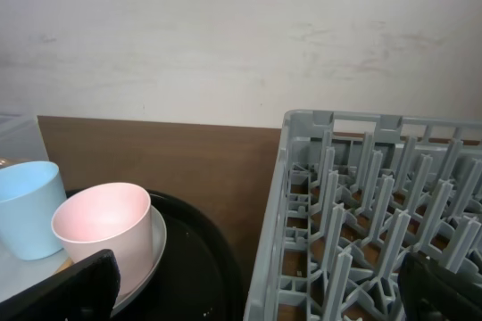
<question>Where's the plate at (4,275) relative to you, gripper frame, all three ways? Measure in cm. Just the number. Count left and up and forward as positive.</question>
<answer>(25.1, -15.2, 13.9)</answer>
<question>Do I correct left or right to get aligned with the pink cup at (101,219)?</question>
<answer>left</answer>
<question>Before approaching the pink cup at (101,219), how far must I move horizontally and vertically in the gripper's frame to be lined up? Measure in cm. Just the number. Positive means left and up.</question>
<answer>(14.8, -9.5)</answer>
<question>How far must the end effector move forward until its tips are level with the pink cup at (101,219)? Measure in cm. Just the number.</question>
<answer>15.4</answer>
